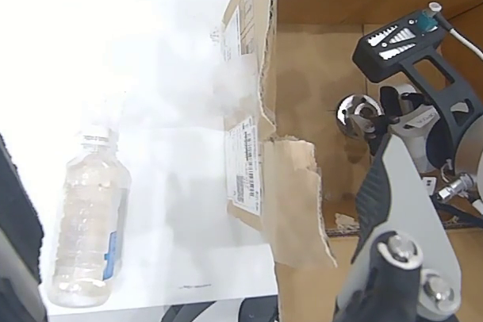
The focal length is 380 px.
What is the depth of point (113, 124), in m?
0.428
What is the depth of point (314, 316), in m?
0.262
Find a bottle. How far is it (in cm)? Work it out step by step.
Location: (94, 202)
Edges: (80, 307), (106, 129)
Size in the image = √((106 - 80)² + (307 - 129)²) = 180 px
True size ≈ 18.0 cm
Distance = focal length × true size / size in the image = 380 × 18.0 / 180 = 38.0 cm
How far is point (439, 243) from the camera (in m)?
0.090
